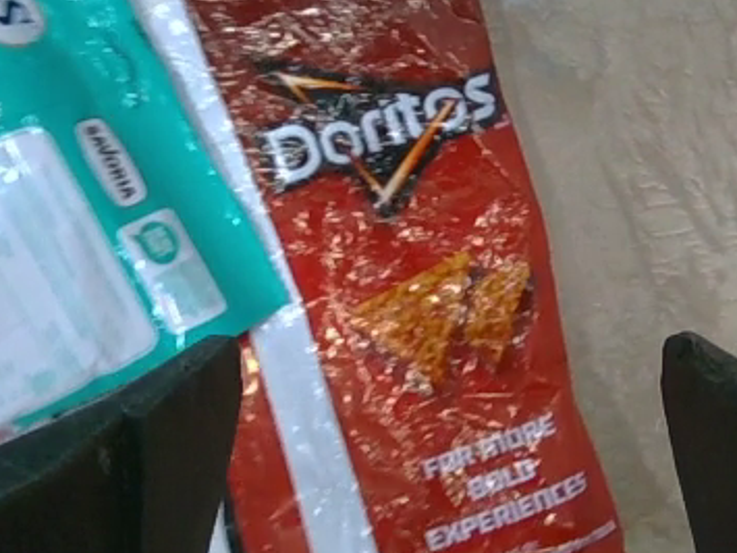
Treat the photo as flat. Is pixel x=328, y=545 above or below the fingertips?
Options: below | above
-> below
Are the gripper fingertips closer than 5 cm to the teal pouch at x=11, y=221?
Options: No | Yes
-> No
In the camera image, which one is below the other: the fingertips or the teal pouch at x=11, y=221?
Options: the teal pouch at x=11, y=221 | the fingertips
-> the fingertips
